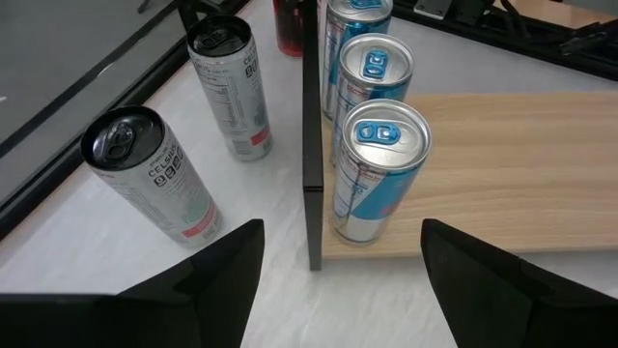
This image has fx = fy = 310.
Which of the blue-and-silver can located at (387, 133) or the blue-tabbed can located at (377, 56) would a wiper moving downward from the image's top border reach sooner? the blue-tabbed can
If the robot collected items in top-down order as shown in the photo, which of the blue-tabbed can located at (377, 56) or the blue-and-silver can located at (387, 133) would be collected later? the blue-and-silver can
